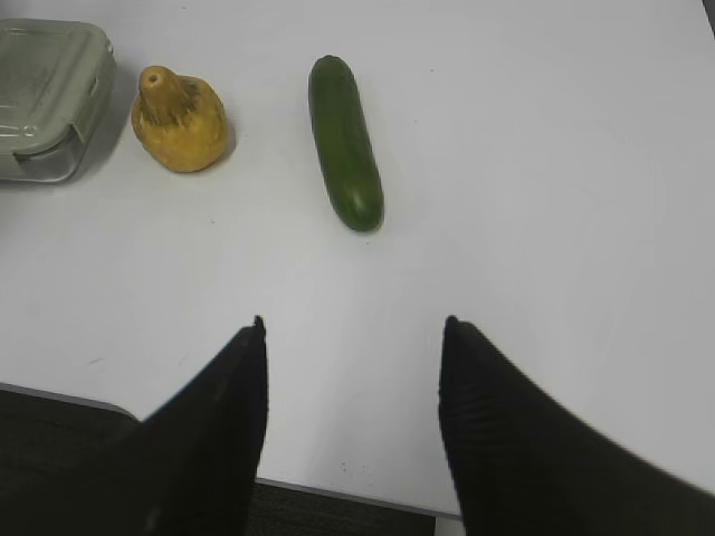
Along the gripper's forward direction, how far do the fingertips have left to the cucumber? I need it in inches.
10.8
